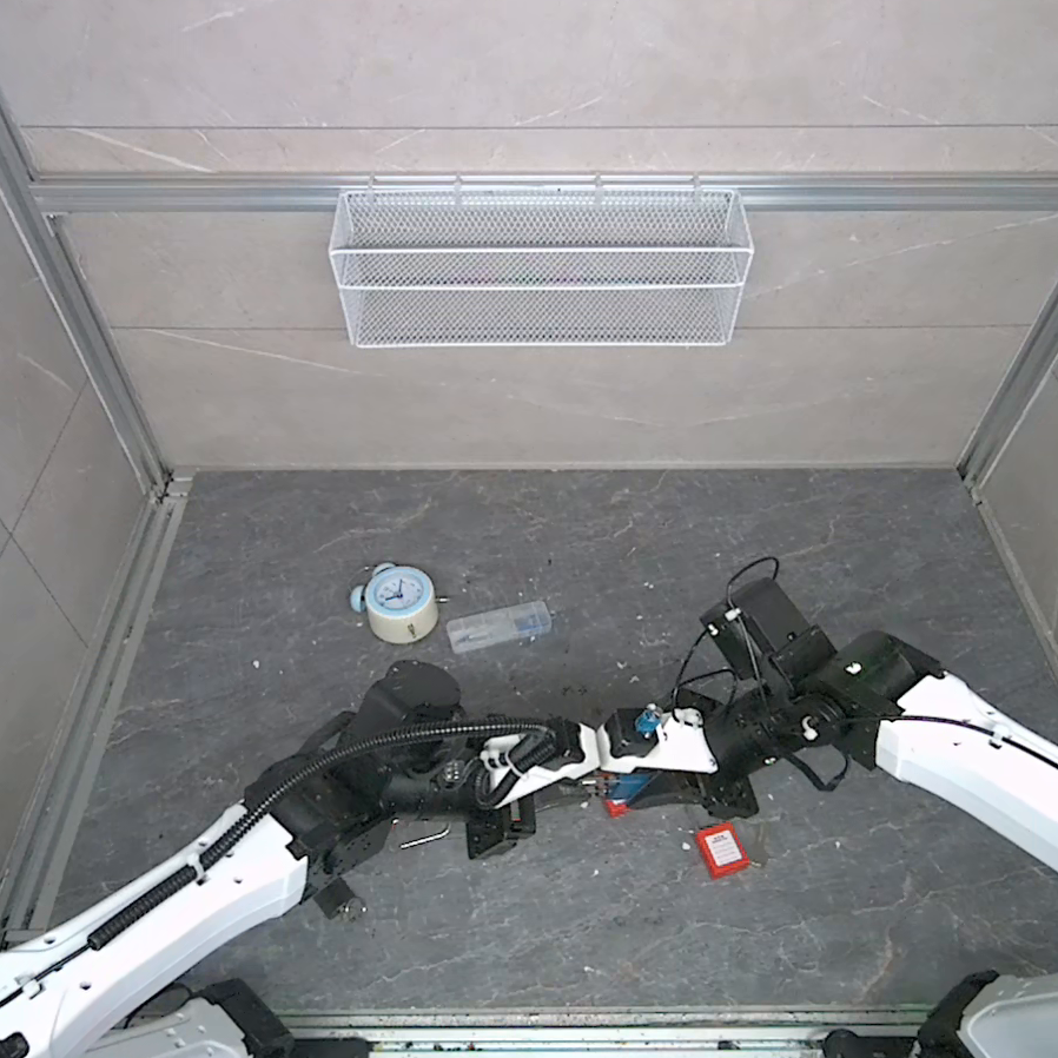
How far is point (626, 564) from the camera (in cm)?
113.3
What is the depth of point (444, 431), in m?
1.221
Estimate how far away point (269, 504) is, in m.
1.196
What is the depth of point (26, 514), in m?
0.957
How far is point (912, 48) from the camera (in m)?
0.841
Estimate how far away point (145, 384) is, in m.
1.160
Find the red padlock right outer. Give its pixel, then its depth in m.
(721, 851), 0.876 m
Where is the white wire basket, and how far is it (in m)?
(620, 280), 0.956 m
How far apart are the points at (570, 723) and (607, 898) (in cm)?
32.4
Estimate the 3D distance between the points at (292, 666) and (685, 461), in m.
0.625
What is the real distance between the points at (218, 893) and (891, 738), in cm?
42.1
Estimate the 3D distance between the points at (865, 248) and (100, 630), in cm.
106.7
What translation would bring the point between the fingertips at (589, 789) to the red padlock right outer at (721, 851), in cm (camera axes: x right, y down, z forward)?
14.5, 10.4, 14.6
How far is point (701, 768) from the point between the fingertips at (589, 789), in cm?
10.9
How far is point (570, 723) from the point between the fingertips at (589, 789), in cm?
12.8
